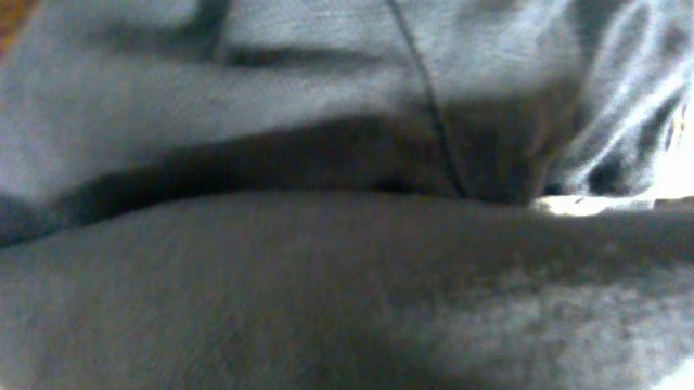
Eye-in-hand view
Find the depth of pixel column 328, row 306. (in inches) Somewhere near 2.5 in.
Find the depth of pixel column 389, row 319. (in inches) Somewhere near 2.4 in.
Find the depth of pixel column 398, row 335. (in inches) Somewhere near 2.4 in.
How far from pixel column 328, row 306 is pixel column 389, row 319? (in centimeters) Best guess: 1.1 cm.
